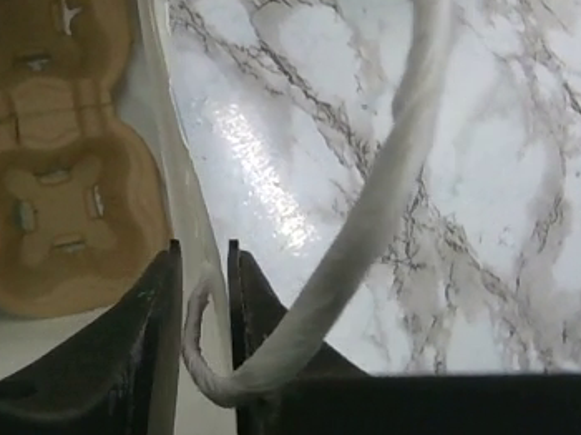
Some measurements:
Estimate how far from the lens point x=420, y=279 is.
17.7 inches
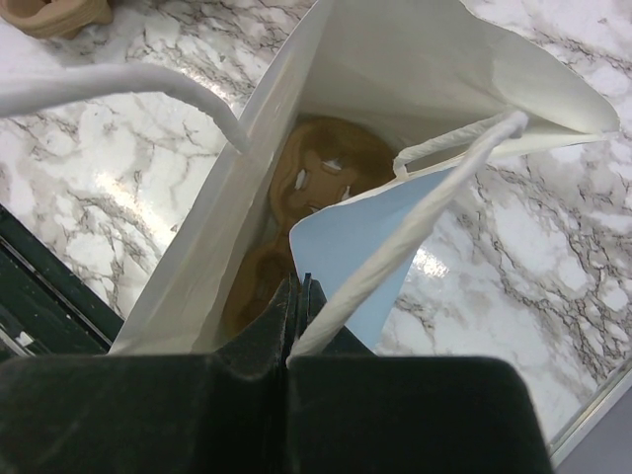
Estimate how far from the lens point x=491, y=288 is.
14.7 inches
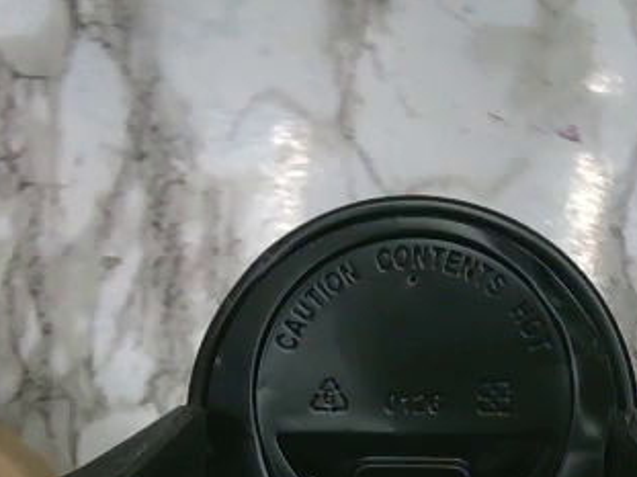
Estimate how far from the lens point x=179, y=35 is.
13.0 inches
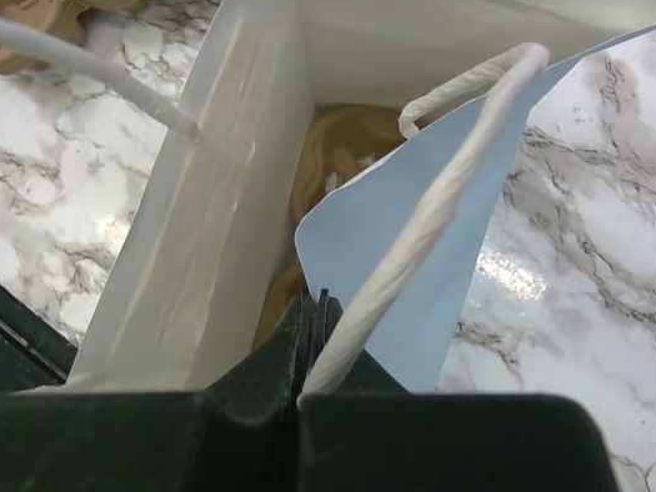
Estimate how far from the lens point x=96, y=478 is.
1.2 inches
